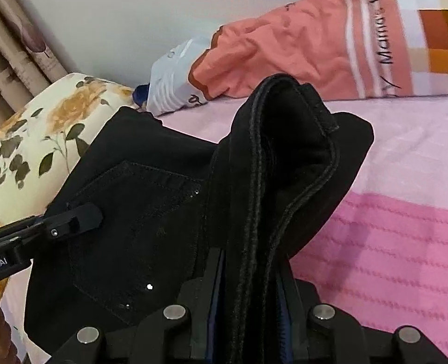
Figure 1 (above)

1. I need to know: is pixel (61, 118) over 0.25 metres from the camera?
Yes
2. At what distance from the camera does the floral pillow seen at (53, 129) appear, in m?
About 0.596 metres
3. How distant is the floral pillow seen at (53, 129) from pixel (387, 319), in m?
About 0.721 metres
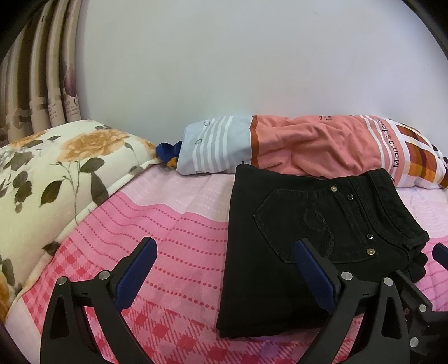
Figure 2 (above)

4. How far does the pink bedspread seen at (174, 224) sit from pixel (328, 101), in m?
About 0.456 metres
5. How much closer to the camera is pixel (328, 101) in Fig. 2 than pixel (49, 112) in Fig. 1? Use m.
0.290 metres
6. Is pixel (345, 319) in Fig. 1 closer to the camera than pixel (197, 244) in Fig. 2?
Yes
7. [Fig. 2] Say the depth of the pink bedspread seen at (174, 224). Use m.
About 0.224 metres
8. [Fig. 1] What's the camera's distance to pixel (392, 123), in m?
About 0.283 metres
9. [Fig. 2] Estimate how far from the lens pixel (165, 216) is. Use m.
About 0.238 metres
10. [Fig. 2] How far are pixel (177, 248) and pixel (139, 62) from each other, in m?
About 0.575 metres
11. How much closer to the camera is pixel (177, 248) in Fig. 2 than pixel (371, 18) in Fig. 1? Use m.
0.085 metres
